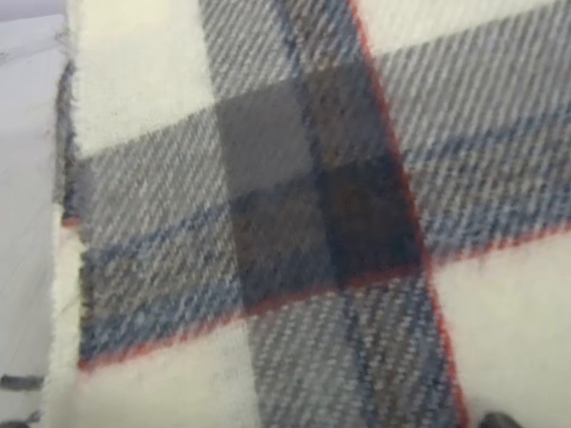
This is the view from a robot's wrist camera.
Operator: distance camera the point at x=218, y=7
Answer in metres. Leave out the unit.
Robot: 0.122
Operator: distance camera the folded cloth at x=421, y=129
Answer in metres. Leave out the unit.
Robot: 0.114
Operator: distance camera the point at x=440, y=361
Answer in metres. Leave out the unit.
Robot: 0.110
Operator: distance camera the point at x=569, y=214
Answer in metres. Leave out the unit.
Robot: 0.111
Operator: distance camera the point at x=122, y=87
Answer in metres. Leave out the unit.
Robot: 0.121
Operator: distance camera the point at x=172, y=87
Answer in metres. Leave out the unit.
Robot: 0.120
